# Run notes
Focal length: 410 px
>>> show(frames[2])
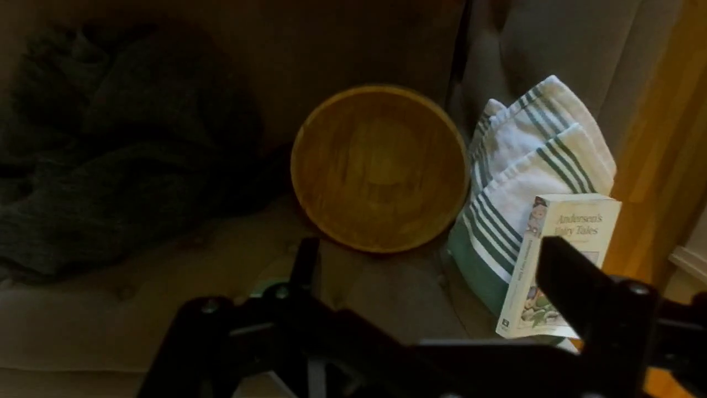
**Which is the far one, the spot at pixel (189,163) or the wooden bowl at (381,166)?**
wooden bowl at (381,166)

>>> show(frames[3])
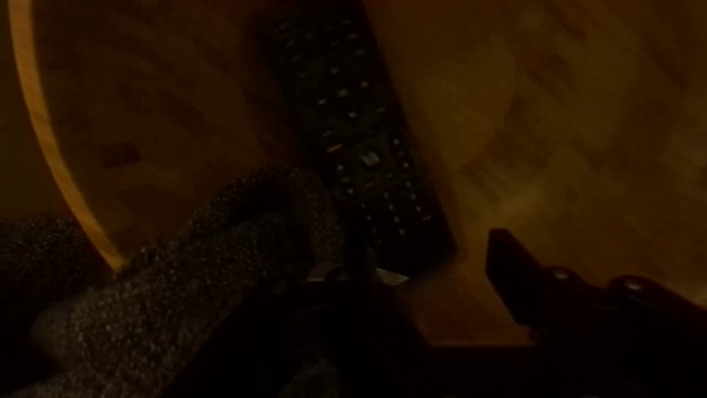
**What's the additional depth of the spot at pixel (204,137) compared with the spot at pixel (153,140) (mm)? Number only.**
28

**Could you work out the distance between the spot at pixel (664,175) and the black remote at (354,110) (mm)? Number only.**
150

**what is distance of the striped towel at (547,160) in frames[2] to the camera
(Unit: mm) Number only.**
498

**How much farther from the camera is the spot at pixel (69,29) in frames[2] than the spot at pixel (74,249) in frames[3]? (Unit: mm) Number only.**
296

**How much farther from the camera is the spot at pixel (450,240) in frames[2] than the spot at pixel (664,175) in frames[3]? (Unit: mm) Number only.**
427

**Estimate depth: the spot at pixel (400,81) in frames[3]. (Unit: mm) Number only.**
245

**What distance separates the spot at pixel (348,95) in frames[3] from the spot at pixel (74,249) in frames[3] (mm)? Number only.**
186

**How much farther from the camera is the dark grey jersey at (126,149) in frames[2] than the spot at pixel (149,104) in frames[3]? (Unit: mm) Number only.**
338

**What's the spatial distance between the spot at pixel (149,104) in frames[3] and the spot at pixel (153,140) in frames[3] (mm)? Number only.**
16

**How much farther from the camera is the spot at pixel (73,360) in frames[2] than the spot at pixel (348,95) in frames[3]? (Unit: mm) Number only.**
299

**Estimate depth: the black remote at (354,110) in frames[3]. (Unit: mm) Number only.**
212

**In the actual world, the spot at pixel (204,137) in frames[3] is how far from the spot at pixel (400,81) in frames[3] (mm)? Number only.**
118

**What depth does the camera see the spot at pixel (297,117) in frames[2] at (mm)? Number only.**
700

